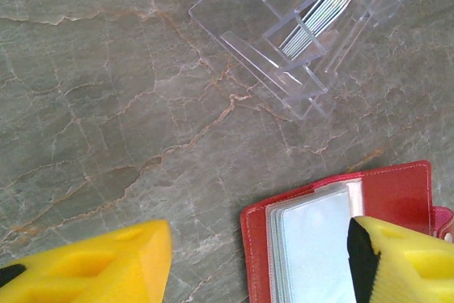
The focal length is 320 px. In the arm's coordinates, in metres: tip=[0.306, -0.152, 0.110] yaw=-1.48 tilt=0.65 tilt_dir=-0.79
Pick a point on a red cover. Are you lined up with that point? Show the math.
Red cover: pixel (396, 191)
Going straight down, the gripper lands at: (173, 170)
Error right in the picture ≈ 0.166 m
Error up in the picture ≈ -0.034 m
Picture right, in the arm's axes = (cos(yaw), sin(yaw)) = (cos(-1.48), sin(-1.48)) = (0.091, -0.996)
Picture up, in the arm's axes = (-sin(yaw), cos(yaw)) = (0.996, 0.091)
Move = error right × picture right + error up × picture up = 0.166 × (0.091, -0.996) + (-0.034) × (0.996, 0.091) = (-0.019, -0.168) m
Target = tip + move = (0.306, -0.152) + (-0.019, -0.168) = (0.287, -0.320) m
Length of the move = √((-0.019)² + (-0.168)²) = 0.169 m
Lined up (within 0.02 m)? 0.169 ≥ 0.02, so no
